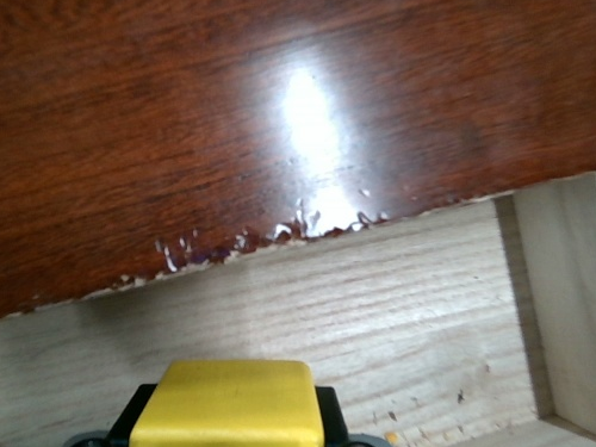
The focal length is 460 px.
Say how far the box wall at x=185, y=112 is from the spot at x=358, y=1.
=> 5.6 centimeters.
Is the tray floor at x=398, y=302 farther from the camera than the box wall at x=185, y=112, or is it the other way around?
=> The tray floor.
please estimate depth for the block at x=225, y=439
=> 11.3 centimeters.
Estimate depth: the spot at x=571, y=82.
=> 13.6 centimeters.
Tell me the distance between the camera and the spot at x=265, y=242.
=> 11.9 centimeters.
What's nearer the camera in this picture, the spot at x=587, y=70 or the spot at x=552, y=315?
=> The spot at x=587, y=70.
